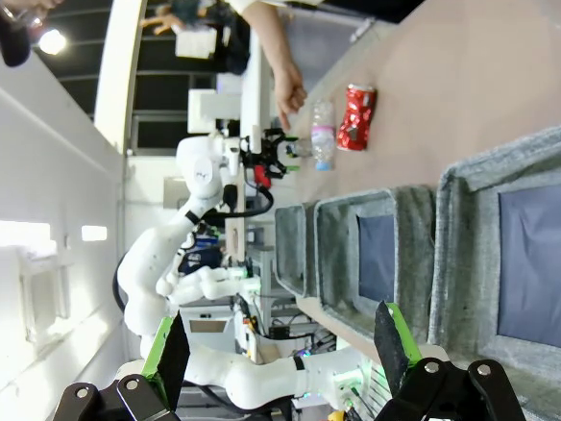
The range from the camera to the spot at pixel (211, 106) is 441 cm.
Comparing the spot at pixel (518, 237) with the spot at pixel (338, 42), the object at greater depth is the spot at pixel (338, 42).
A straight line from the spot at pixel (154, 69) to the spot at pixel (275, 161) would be 528 cm long.
